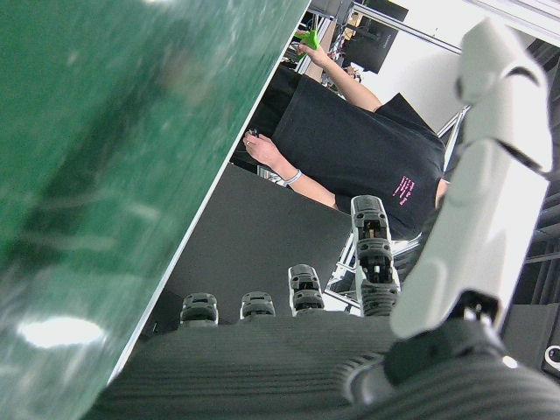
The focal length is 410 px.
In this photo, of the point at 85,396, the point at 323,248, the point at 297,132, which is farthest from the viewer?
the point at 297,132

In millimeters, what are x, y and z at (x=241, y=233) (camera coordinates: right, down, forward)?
(-55, 28, 566)

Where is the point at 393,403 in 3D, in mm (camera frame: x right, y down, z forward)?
(17, 29, 62)

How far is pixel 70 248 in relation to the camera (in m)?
0.097

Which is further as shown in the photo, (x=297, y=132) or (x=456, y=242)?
(x=297, y=132)

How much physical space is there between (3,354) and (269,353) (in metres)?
0.060

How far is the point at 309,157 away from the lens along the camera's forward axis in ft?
4.658

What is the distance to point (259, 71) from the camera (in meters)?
0.243

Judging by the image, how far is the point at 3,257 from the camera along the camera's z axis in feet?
0.234

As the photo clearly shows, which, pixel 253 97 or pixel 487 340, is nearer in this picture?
pixel 487 340

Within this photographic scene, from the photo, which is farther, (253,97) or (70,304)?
(253,97)

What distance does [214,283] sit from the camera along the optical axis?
1.874ft

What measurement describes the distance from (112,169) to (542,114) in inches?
3.68

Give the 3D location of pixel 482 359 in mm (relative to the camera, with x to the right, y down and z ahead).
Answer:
(31, 22, 61)

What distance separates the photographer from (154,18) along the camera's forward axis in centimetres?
8.4

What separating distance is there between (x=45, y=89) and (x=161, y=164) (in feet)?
0.244

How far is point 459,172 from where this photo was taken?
7.6 centimetres

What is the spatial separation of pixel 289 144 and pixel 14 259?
1.367m

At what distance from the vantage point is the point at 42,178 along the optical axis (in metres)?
0.072

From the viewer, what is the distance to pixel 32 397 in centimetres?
11.9

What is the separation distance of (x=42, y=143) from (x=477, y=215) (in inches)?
2.94

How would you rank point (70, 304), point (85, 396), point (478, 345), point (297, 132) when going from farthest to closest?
point (297, 132), point (85, 396), point (70, 304), point (478, 345)
